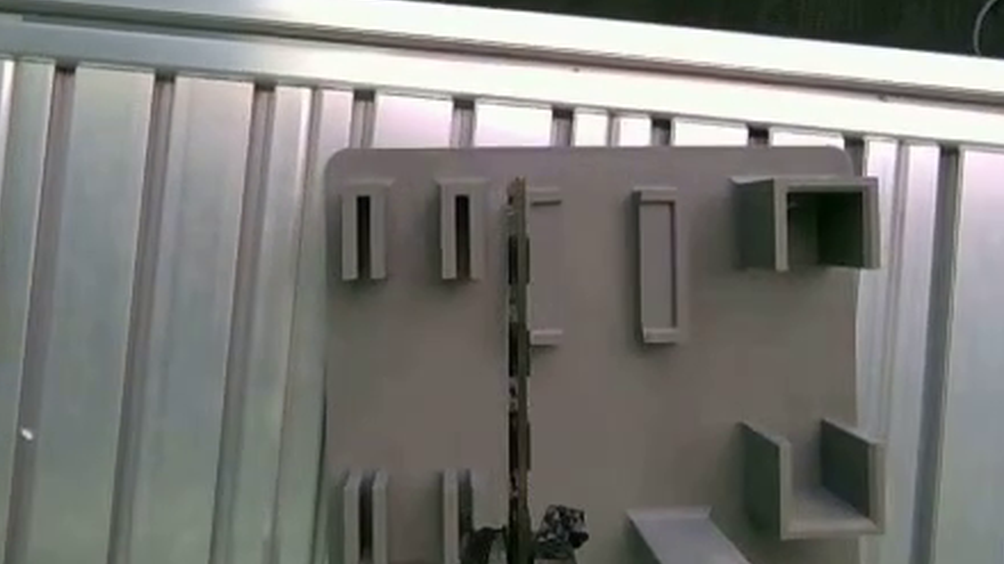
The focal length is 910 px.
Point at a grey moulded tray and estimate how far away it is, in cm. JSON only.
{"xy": [692, 371], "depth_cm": 35.2}
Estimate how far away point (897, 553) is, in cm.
35.9
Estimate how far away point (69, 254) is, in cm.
35.3
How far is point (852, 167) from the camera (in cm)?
36.1
